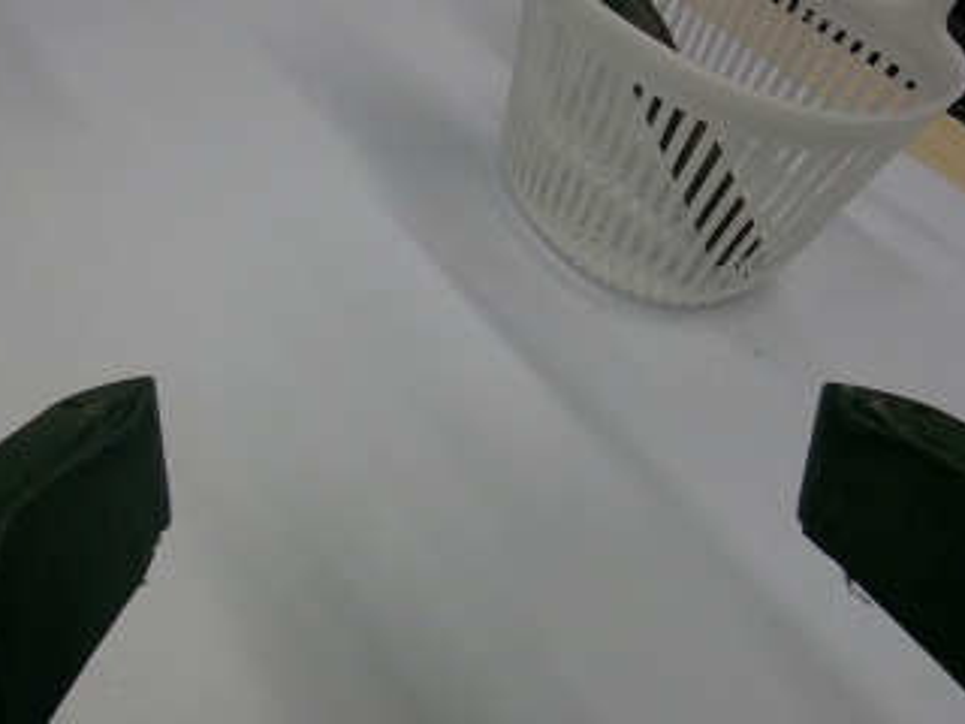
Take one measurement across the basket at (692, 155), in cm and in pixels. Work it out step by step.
Physical size ≈ 12.9 cm
Edges: (505, 152), (897, 152)
Size in the image = 897 - 505 = 392 px
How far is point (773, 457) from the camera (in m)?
0.220
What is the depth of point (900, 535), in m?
0.075
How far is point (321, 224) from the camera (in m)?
0.258
